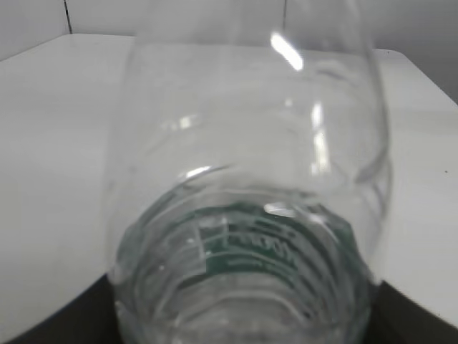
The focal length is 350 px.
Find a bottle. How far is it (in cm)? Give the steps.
Position in the image: (247, 185)
Endpoints: (106, 172), (389, 172)
Size in pixels = 389 − 106 = 283 px
Real size ≈ 23.6 cm
Depth = focal length × real size ÷ size in pixels = 350 × 23.6 ÷ 283 = 29.2 cm
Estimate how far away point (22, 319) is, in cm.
17.4
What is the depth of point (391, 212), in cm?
25.3
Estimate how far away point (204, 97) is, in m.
0.42
